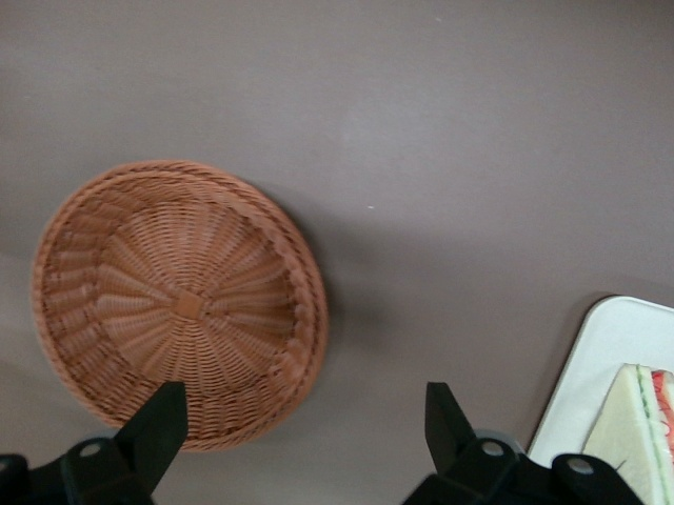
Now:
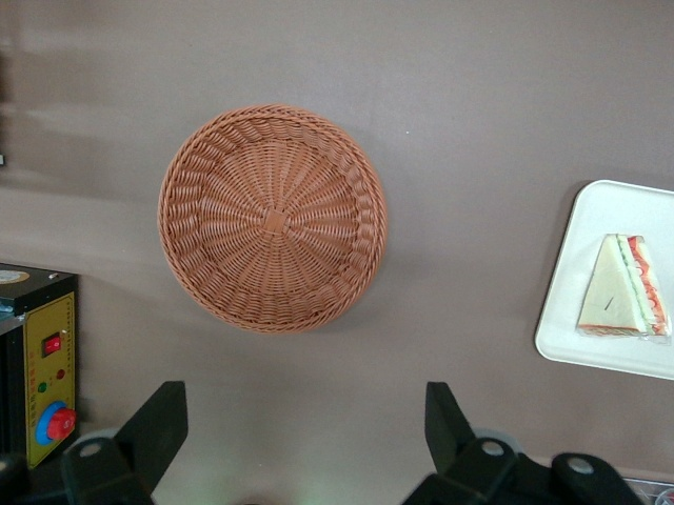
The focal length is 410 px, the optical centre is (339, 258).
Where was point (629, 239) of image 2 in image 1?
[653, 374]
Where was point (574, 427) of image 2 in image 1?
out of view
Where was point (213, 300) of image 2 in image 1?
[98, 397]
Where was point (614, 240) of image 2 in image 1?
[633, 374]
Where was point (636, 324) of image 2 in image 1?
out of view
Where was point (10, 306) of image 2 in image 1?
out of view
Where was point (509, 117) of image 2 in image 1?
[507, 201]
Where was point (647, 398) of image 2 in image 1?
out of view
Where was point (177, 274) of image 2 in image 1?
[52, 362]
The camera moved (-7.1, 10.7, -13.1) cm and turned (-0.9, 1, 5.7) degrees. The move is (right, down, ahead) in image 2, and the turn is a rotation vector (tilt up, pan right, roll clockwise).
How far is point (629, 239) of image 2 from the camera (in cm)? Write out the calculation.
Same point in image 1: (653, 374)
Lens distortion: small
Corrected for the turn = (653, 374) rotated by (0.9, -1, -5.7) degrees = (650, 335)
Shift in y = 335 - 239 = 96 px
Pixels from centre = 335 - 258 = 77 px
Depth = (focal length * move down - pixels from centre * move ahead) / shift = (410 * 10.7 - 77 * (-13.1)) / 96 = (4387 - (-1008.7)) / 96 = 5395.7 / 96 = 56.2 cm
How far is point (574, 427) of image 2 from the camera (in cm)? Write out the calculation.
Same point in image 1: out of view, so can't triangulate
Depth ≈ 63.0 cm
